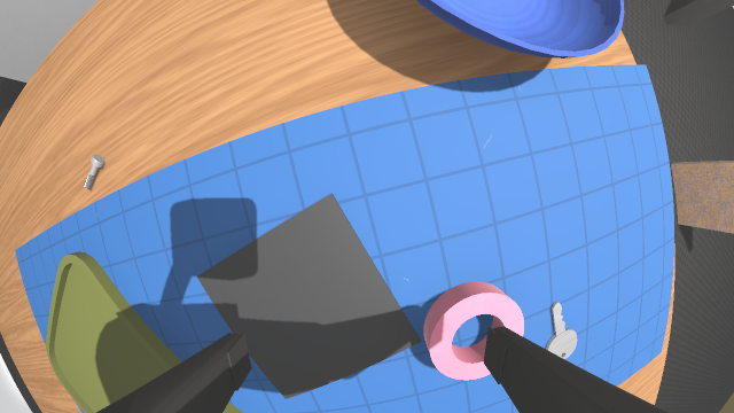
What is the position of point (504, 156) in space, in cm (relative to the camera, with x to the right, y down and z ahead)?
(7.8, -2.8, 15.2)

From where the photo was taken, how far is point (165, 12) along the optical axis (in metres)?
0.15

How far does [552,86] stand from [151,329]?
323 mm

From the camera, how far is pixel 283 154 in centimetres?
15.3

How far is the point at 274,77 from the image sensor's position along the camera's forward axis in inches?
5.91

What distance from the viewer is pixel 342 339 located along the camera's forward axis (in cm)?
15.9

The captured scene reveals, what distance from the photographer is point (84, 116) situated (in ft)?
0.50

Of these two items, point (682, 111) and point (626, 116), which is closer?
point (626, 116)

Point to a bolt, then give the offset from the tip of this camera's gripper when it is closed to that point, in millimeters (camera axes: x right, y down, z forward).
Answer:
(96, 164), offset (-194, -89, 40)

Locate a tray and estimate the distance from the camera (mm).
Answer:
(100, 337), 163 mm

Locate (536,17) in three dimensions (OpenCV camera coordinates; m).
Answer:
(0.109, -0.122, 0.140)

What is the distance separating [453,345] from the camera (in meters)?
0.16

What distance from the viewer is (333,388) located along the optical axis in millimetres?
164

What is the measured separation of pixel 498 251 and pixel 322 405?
15.2 centimetres

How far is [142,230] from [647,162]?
14.63 inches

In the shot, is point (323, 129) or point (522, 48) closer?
point (522, 48)

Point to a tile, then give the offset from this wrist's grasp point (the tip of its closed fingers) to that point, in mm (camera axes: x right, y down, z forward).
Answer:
(309, 302), offset (-33, -5, 52)

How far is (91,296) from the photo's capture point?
15.9cm

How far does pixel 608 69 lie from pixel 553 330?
0.19m

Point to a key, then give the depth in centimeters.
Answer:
(562, 335), 15.8 centimeters

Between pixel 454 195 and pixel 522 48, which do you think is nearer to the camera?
pixel 522 48
